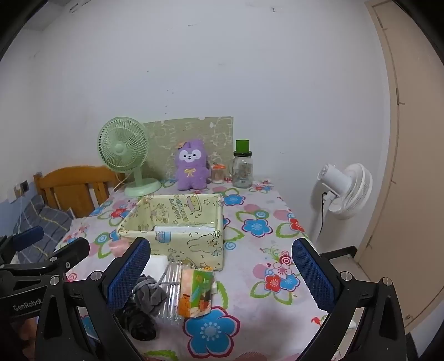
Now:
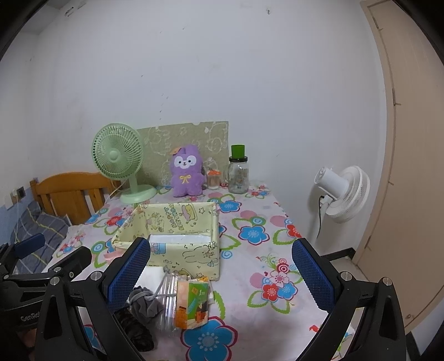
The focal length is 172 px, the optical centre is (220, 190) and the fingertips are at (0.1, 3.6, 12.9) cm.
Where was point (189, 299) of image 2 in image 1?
[193, 286]
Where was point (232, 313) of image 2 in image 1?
[235, 303]
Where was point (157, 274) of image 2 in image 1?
[161, 263]
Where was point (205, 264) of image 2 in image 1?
[209, 253]
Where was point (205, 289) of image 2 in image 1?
[209, 278]
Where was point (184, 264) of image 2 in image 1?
[189, 253]
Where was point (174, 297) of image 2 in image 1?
[178, 285]
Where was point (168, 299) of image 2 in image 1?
[172, 287]
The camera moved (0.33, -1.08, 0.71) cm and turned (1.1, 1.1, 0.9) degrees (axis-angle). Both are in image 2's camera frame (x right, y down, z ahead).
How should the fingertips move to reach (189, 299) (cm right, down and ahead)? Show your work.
In image 1: (193, 286)
Lens distortion: too large to triangulate
Estimated depth: about 19.1 cm
Right of the camera: about -4.2 cm
Down from the camera: about 14.4 cm
Offset = (right, down, depth) - fingertips = (-4.2, 14.4, 19.1) - (0.1, 3.6, 12.9) = (-4.3, 10.8, 6.2) cm
Between the fingers? no
